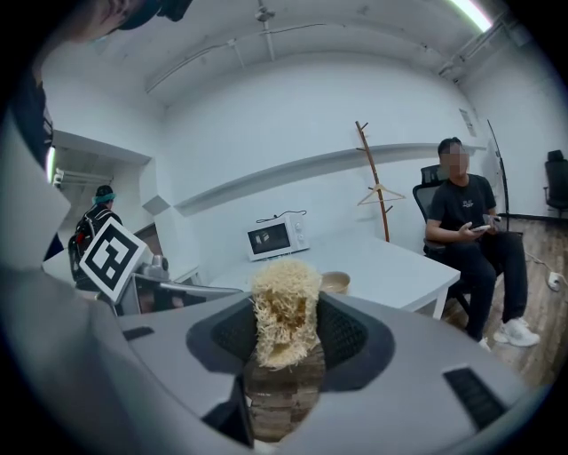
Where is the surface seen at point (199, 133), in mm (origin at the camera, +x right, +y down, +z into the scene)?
(-1045, -1102, 1229)

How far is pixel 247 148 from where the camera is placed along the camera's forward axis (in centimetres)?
121.0

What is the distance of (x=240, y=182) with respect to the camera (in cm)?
135.2

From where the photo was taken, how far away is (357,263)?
512 millimetres

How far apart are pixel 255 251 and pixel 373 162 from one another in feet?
4.235

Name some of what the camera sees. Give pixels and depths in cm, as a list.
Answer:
- bowl [336, 282]: 39.4 cm
- scrubber [285, 311]: 9.4 cm

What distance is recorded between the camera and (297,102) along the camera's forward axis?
1.131 meters

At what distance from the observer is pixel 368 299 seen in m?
0.300

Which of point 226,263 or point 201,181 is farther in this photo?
point 226,263

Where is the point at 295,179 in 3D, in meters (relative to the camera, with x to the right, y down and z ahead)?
(0.086, -0.493, 1.335)

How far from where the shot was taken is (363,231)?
1352mm

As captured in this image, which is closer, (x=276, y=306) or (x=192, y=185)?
(x=276, y=306)

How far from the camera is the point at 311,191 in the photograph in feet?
4.393

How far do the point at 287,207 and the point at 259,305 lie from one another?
1294mm

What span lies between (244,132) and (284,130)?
0.419 meters

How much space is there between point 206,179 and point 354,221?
1652mm

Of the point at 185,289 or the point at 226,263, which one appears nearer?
the point at 185,289

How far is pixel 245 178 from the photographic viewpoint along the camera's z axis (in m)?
1.283
